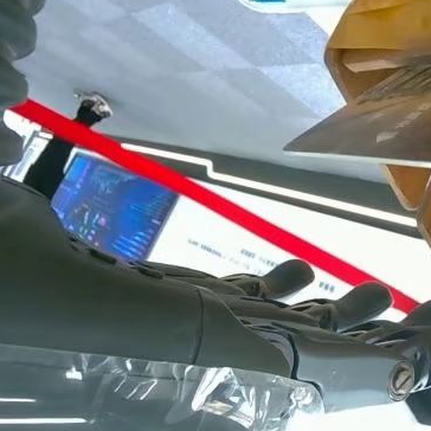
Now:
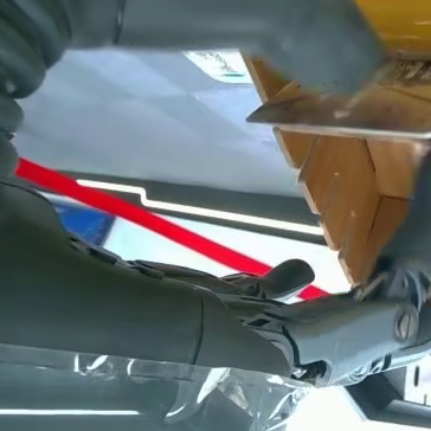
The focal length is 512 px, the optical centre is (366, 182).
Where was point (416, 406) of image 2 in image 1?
out of view
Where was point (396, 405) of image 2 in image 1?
out of view
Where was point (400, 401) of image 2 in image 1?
out of view
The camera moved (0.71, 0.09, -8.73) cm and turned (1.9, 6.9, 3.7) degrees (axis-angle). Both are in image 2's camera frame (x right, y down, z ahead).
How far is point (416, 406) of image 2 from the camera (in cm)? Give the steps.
Same point in image 1: out of view, so can't triangulate
Depth ≈ 124.0 cm
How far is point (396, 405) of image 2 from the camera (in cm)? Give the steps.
Same point in image 1: out of view, so can't triangulate
Depth ≈ 117.7 cm
